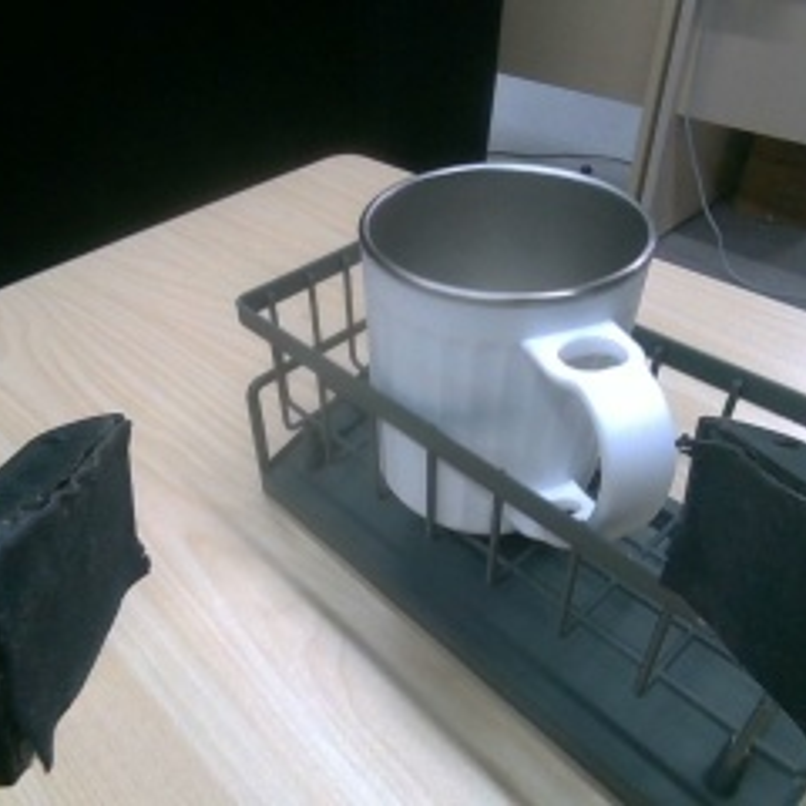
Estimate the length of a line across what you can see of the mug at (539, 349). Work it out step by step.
Real size: about 8.1 cm
Opposite edges: (369, 363), (641, 342)
Size in pixels = sqrt((641 - 369)^2 + (363 - 342)^2) = 273 px
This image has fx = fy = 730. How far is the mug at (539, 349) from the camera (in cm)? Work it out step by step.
Depth = focal length * real size / size in pixels = 730 * 8.1 / 273 = 21.7 cm
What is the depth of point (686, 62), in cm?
149.7
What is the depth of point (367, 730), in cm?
25.4
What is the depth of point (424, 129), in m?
1.421
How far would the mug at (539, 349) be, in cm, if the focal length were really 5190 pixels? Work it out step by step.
Depth = focal length * real size / size in pixels = 5190 * 8.1 / 273 = 154.0 cm
